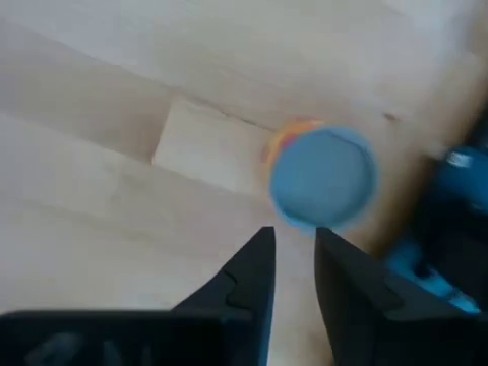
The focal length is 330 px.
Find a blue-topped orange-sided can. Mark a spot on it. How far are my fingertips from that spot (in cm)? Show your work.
Where the fingertips would meet: at (299, 237), depth ~ 10.9 cm
Blue-topped orange-sided can: at (322, 175), depth ~ 19.2 cm
Ahead = object depth - fingertip depth = 19.2 - 10.9 = 8.3 cm
Right of the fingertips ~ 2.2 cm
Down from the fingertips ~ -2.2 cm
Total distance = sqrt(ahead**2 + right**2 + down**2) = sqrt(8.3**2 + 2.2**2 + (-2.2)**2) = 8.9 cm
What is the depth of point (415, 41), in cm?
20.3
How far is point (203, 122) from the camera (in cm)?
20.2
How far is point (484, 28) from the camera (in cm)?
20.6
